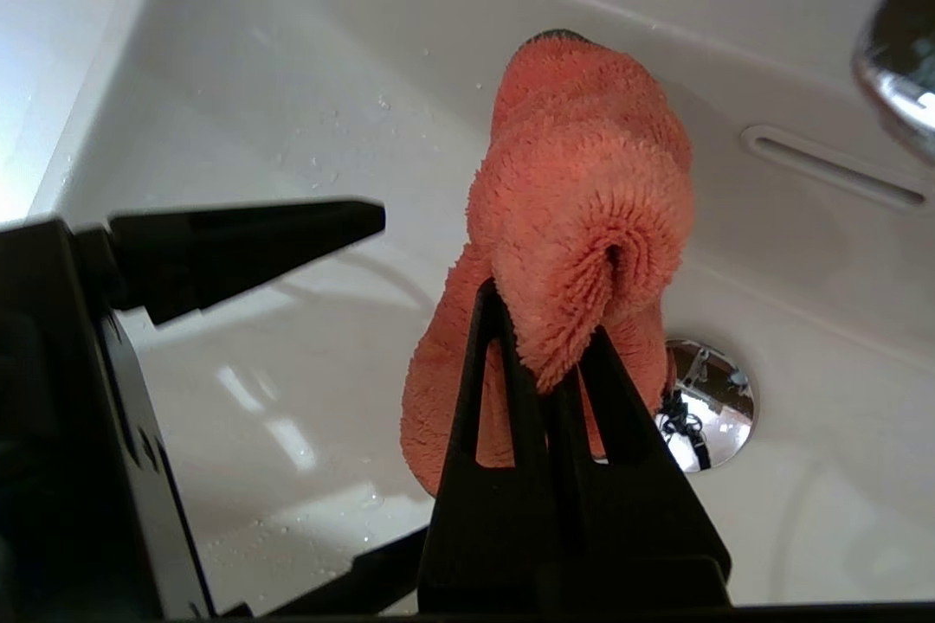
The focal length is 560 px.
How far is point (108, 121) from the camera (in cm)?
24.8
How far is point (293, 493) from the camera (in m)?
0.313
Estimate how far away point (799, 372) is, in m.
0.256
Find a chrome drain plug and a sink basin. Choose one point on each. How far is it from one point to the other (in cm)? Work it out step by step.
Chrome drain plug: at (710, 407), depth ≈ 26.6 cm
Sink basin: at (843, 485), depth ≈ 24.8 cm
Offset in the image plane ≈ 6.3 cm
Depth offset = 26.6 - 24.8 = 1.8 cm
Total distance = √(offset in the image plane² + depth offset²) = √(6.3² + 1.8²) = 6.6 cm
